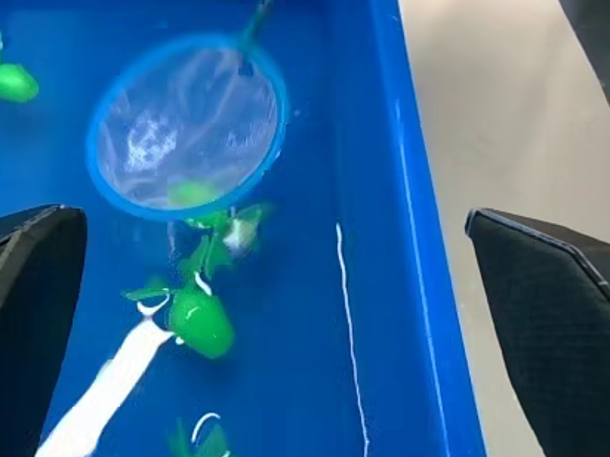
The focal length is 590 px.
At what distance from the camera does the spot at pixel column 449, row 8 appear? 31.8 centimeters
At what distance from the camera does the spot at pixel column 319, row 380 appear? 18.4 centimeters
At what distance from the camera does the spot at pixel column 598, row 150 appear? 27.4 centimeters
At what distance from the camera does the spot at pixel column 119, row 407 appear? 17.0 centimeters
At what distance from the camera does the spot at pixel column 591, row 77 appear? 30.5 centimeters
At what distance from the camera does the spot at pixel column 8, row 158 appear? 20.7 centimeters
